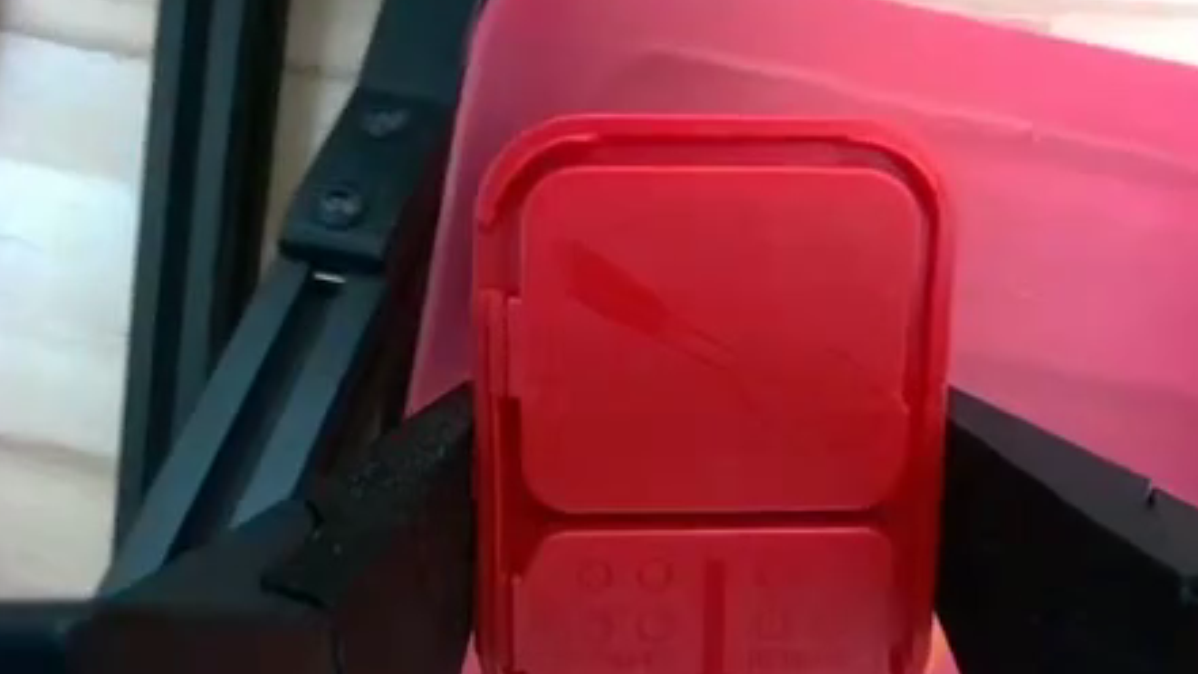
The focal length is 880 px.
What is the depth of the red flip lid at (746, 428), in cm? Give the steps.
Physical size ≈ 4.4 cm
Endpoints: (476, 428), (941, 428)
Size in the image = 941 - 476 = 465 px
Distance from the camera = focal length × physical size / size in the image = 880 × 4.4 / 465 = 8.3 cm
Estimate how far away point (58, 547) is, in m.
0.237
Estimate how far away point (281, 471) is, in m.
0.127
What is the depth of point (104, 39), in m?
0.211
